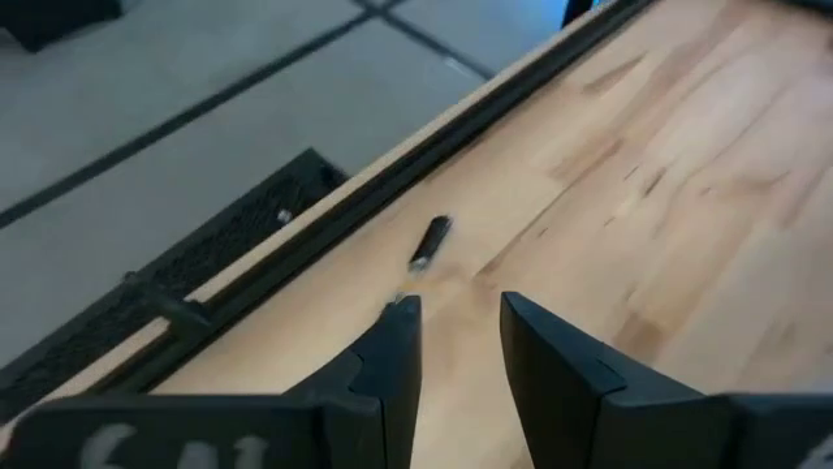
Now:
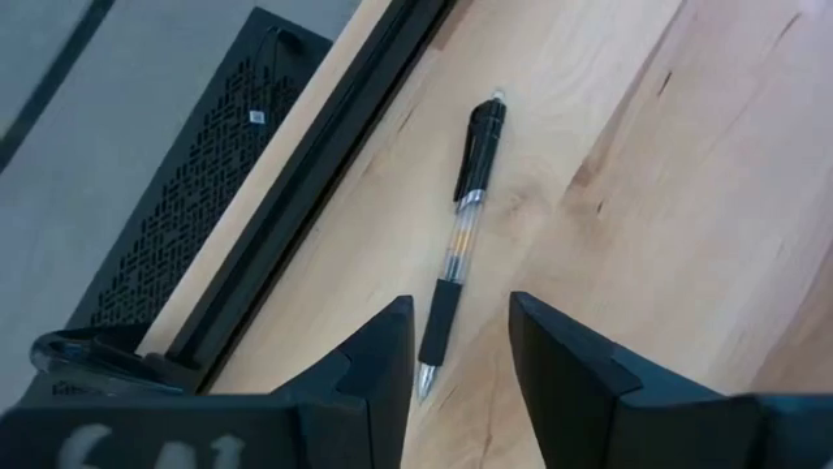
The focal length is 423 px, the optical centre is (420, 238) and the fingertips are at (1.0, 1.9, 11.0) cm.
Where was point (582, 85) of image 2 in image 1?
[498, 222]
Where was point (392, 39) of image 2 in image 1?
[395, 175]
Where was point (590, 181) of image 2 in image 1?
[490, 272]
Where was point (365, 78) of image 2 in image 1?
[369, 193]
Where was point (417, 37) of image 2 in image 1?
[411, 177]
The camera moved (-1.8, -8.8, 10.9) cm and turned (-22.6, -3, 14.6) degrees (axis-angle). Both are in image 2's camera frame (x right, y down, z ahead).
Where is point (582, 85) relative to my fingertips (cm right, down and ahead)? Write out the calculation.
In image 1: (498, 222)
Lens distortion: small
Without the rotation = (498, 222) rotated by (22.6, 3, -14.6) degrees = (501, 18)
Disparity in x = 501 - 582 = -81 px
Pixels from centre = 501 - 420 = 81 px
Depth = (focal length × move right - pixels from centre × move ahead) / disparity = (423 × (-1.8) - 81 × 10.9) / (-81) = (-761.4 - 882.9) / (-81) = -1644.3 / (-81) = 20.3 cm
Right of the camera = (x - centre x) × depth / focal length = (582 - 420) × 20.3 / 423 = 7.8 cm
Down from the camera = (y - centre y) × depth / focal length = (85 - 238) × 20.3 / 423 = -7.3 cm
Offset = (right, down, depth) - fingertips = (7.8, -7.3, 20.3) - (1.0, 1.9, 11.0) = (6.8, -9.2, 9.3) cm
Between the fingers? no
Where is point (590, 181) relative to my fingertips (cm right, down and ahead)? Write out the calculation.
In image 1: (490, 272)
Lens distortion: small
Without the rotation = (490, 272) rotated by (22.6, 3, -14.6) degrees = (502, 78)
Disparity in y = 78 - 181 = -103 px
Pixels from centre = 78 - 238 = -160 px
Depth = (focal length × move down - pixels from centre × move ahead) / disparity = (423 × (-8.8) - (-160) × 10.9) / (-103) = (-3722.4 - (-1744)) / (-103) = -1978.4 / (-103) = 19.2 cm
Right of the camera = (x - centre x) × depth / focal length = (590 - 420) × 19.2 / 423 = 7.7 cm
Down from the camera = (y - centre y) × depth / focal length = (181 - 238) × 19.2 / 423 = -2.6 cm
Offset = (right, down, depth) - fingertips = (7.7, -2.6, 19.2) - (1.0, 1.9, 11.0) = (6.7, -4.5, 8.2) cm
Between the fingers? no
